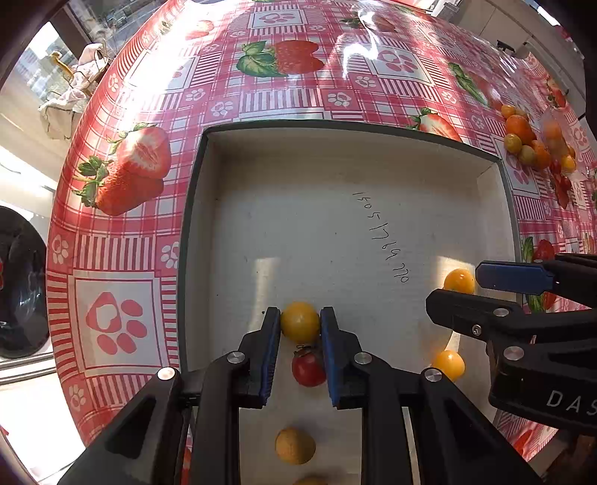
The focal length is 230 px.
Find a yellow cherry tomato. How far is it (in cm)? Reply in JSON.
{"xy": [448, 361], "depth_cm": 11.3}
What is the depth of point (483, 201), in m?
0.140
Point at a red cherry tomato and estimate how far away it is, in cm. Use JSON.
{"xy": [308, 369], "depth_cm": 11.0}
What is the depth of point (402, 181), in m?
0.142
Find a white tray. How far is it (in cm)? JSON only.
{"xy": [276, 228], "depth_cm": 13.8}
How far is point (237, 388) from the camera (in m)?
0.068
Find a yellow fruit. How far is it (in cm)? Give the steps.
Position in the image: (299, 322)
Edge pixels: (300, 302), (300, 344)
Size in the image = 344 - 302 = 42 px
Actual size ≈ 2.2 cm
Distance from the camera = focal length × actual size / size in the image = 230 × 2.2 / 42 = 12.0 cm
